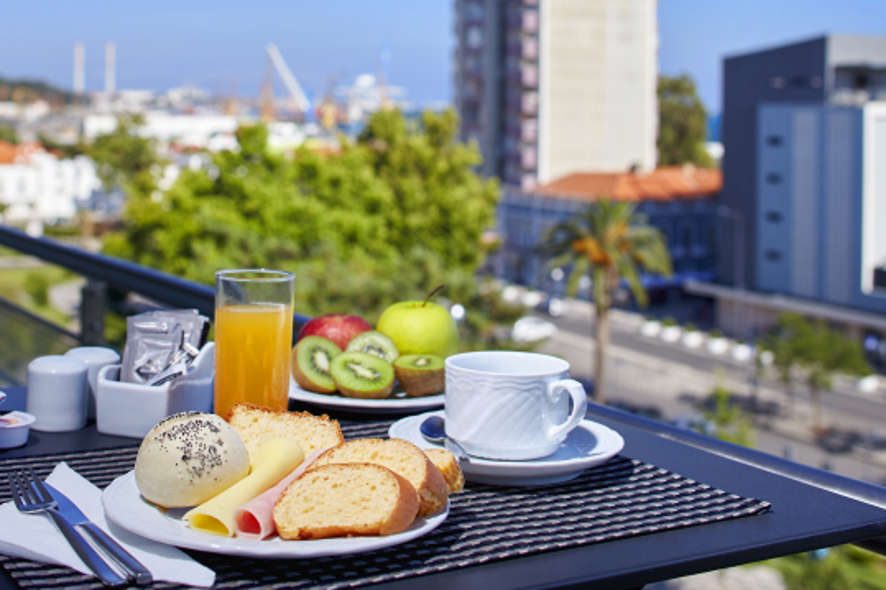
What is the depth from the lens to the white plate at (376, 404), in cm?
132.4
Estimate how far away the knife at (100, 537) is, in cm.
82.9
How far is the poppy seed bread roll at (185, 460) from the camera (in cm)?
87.6
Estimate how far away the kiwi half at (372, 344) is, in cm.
141.9
